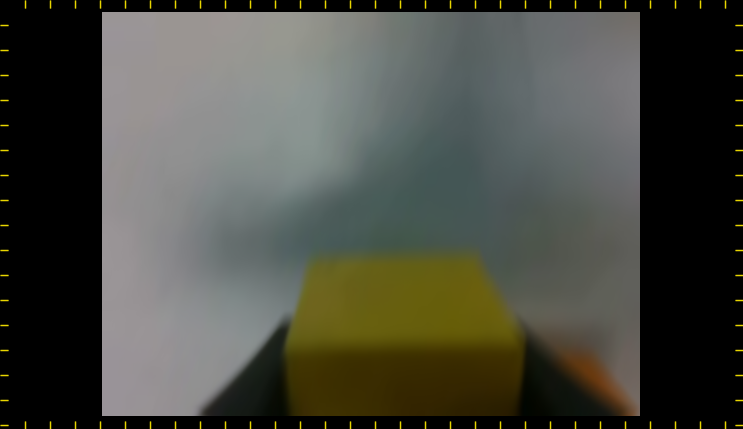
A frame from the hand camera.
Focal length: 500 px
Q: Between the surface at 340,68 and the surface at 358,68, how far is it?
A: 0.2 inches
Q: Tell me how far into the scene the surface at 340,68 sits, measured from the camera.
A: 6.0 inches
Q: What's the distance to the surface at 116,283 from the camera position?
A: 6.7 inches
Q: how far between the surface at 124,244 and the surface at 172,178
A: 1.1 inches
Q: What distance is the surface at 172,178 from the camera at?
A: 6.4 inches
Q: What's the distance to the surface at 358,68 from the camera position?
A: 6.0 inches
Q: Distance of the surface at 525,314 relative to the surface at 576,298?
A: 0.6 inches
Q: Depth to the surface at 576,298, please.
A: 6.3 inches
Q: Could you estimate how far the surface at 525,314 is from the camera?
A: 6.4 inches
